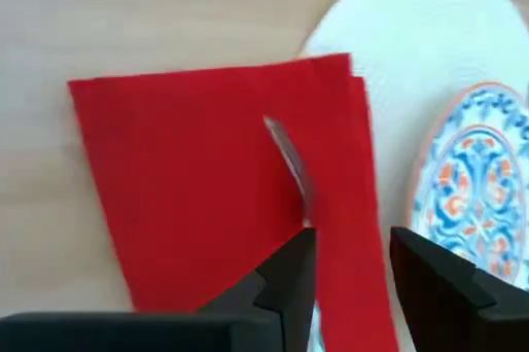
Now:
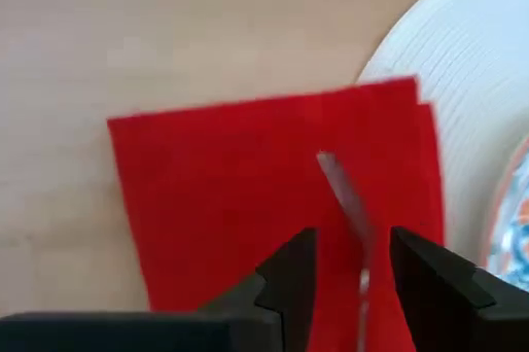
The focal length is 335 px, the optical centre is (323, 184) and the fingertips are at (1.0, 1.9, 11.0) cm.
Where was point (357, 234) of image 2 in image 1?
[300, 191]
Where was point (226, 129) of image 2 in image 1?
[182, 95]
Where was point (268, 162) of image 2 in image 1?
[219, 126]
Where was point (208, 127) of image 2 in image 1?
[165, 92]
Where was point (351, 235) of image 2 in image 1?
[293, 189]
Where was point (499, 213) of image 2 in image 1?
[422, 176]
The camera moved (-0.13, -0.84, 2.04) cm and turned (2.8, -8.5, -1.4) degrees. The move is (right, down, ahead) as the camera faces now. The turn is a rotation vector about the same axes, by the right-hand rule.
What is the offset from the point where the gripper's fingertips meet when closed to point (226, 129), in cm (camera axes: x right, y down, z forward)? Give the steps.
Match in image 1: (182, 95)
Lens distortion: small, but the parallax is too slight for a reliable depth
Depth by eye ≈ 11.1 cm
Right of the camera = (x - centre x) × depth / focal length = (226 - 323) × 11.1 / 335 = -3.2 cm
Down from the camera = (y - centre y) × depth / focal length = (129 - 184) × 11.1 / 335 = -1.8 cm
From the fingertips = (right, down, depth) - fingertips = (-3.2, -1.8, 11.1) - (1.0, 1.9, 11.0) = (-4.2, -3.7, 0.1) cm
Would the fingertips close on that exact spot? no
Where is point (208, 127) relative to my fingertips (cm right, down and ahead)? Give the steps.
Match in image 1: (165, 92)
Lens distortion: small, but the parallax is too slight for a reliable depth
Depth by eye ≈ 10.9 cm
Right of the camera = (x - centre x) × depth / focal length = (208 - 323) × 10.9 / 335 = -3.7 cm
Down from the camera = (y - centre y) × depth / focal length = (127 - 184) × 10.9 / 335 = -1.9 cm
From the fingertips = (right, down, depth) - fingertips = (-3.7, -1.9, 10.9) - (1.0, 1.9, 11.0) = (-4.7, -3.8, -0.1) cm
Would the fingertips close on that exact spot? no
